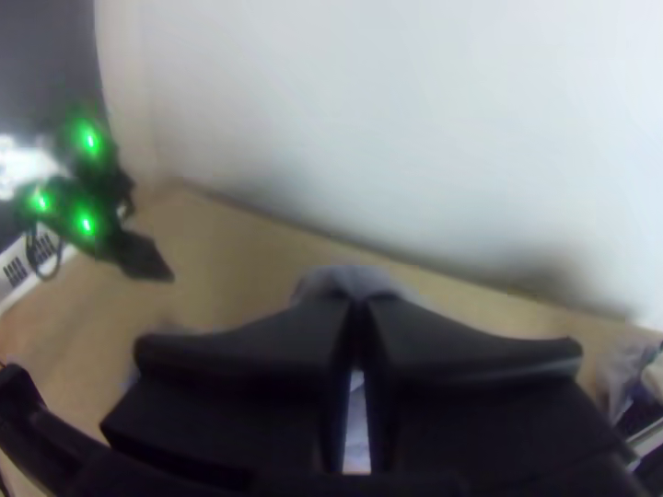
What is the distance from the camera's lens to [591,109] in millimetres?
308

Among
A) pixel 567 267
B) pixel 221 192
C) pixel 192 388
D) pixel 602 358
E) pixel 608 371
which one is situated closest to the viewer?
pixel 192 388

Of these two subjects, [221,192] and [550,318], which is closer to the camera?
[550,318]

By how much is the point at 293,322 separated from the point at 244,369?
2.6cm

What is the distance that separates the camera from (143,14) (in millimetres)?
661

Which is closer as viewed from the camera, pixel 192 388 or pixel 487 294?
pixel 192 388

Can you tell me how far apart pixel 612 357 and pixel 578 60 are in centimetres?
43.6

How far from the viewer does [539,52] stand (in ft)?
1.004

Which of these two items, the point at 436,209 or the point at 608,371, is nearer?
the point at 608,371

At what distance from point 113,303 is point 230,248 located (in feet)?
0.814

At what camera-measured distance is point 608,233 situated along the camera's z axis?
0.394m

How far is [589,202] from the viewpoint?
0.390 metres

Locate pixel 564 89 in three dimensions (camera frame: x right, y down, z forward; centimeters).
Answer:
(33.2, -21.9, 31.7)

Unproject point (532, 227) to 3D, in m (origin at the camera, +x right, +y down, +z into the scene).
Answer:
(0.351, -0.028, 0.475)

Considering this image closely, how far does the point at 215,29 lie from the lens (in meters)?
0.562

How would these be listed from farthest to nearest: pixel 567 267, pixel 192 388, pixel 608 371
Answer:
pixel 567 267, pixel 608 371, pixel 192 388

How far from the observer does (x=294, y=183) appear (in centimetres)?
70.8

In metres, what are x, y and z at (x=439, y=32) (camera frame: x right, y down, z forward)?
(0.156, -0.317, 0.367)

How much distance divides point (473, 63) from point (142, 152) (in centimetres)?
120.6

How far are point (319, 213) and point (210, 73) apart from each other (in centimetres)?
44.2

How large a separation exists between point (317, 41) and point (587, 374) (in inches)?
26.94

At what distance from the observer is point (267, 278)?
0.500 meters

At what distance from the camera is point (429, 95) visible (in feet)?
1.441
